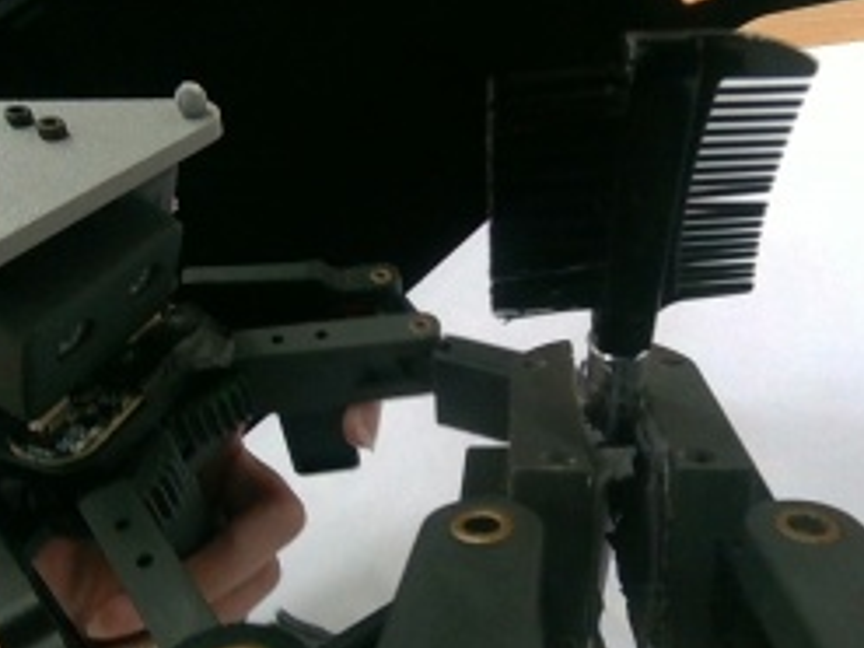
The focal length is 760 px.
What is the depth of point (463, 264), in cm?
51.3
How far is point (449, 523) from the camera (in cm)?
7.2
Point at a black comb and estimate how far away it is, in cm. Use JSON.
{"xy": [638, 141], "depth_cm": 7.4}
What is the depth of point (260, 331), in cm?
18.6
